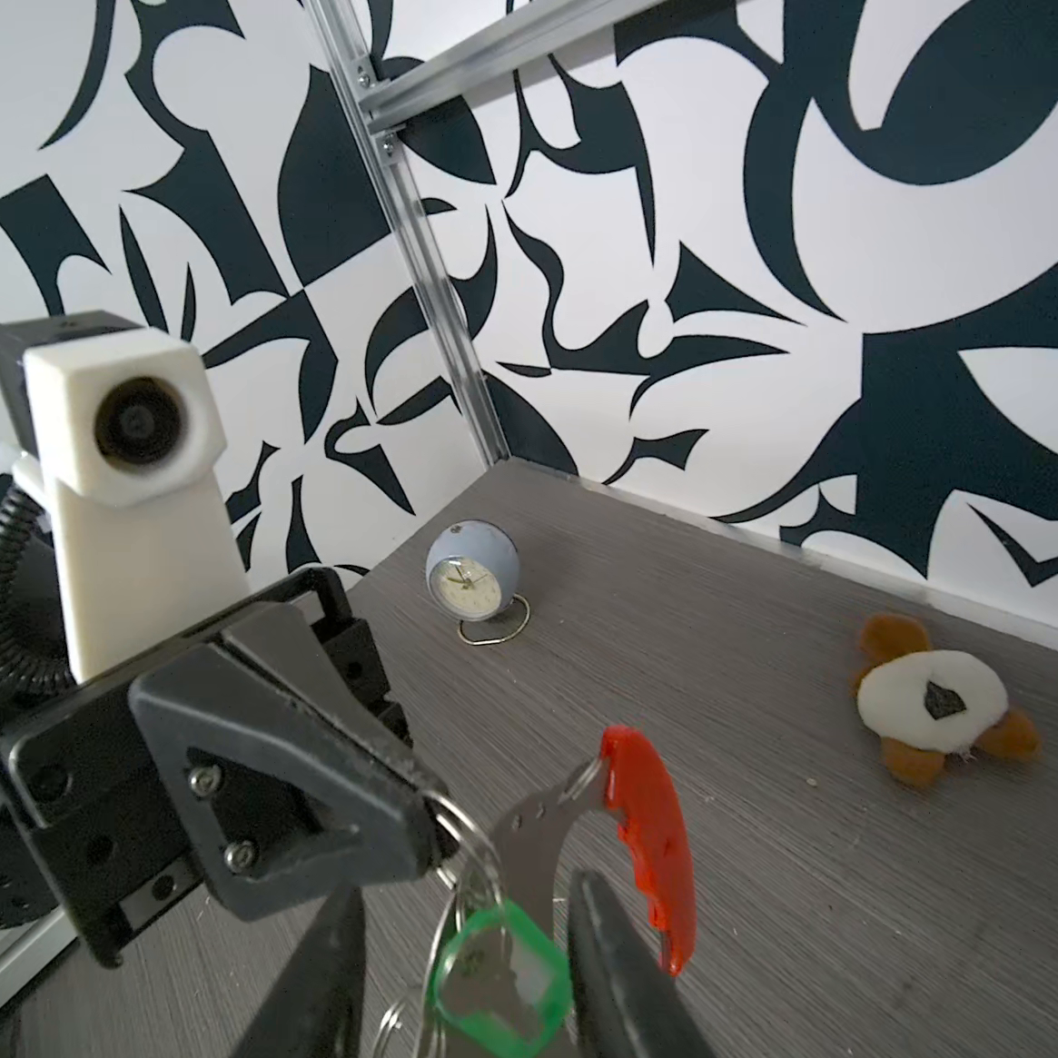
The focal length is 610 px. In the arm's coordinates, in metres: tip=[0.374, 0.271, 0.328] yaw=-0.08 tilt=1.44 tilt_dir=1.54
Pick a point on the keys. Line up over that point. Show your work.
Keys: at (500, 977)
Spot straight below the gripper: (515, 975)
Error right in the picture ≈ -0.003 m
Error up in the picture ≈ 0.001 m
Picture right, in the arm's axes = (cos(yaw), sin(yaw)) = (cos(-0.08), sin(-0.08)) = (0.997, -0.080)
Picture up, in the arm's axes = (-sin(yaw), cos(yaw)) = (0.080, 0.997)
Move = error right * picture right + error up * picture up = -0.003 * (0.997, -0.080) + 0.001 * (0.080, 0.997) = (-0.003, 0.001) m
New position = tip + move = (0.374, 0.271) + (-0.003, 0.001) = (0.371, 0.272) m
Length of the move = sqrt((-0.003)^2 + 0.001^2) = 0.003 m
Lined up already (within 0.02 m)? 0.003 < 0.02, so yes
